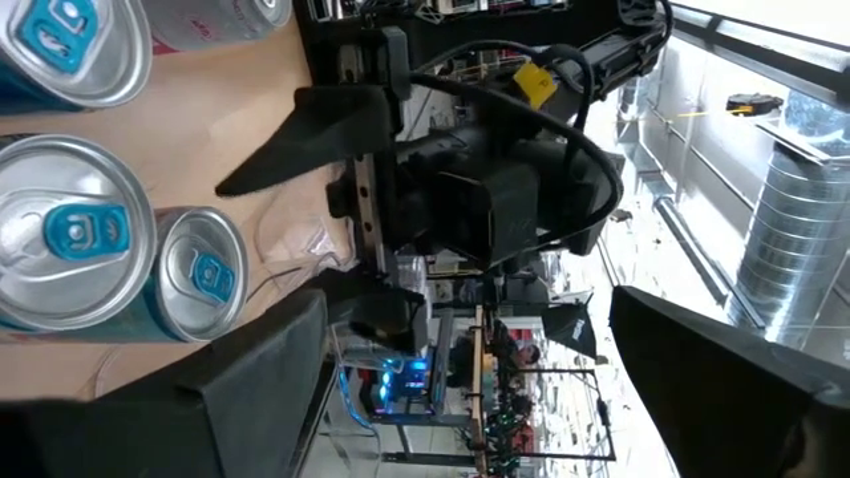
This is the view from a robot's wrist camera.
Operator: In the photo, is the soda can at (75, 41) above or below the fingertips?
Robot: above
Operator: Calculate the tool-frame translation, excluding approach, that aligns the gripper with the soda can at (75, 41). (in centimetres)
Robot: 10.6cm to the left, 6.5cm up
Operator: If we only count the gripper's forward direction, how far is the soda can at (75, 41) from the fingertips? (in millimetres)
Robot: 34mm
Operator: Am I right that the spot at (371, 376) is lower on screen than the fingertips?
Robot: yes
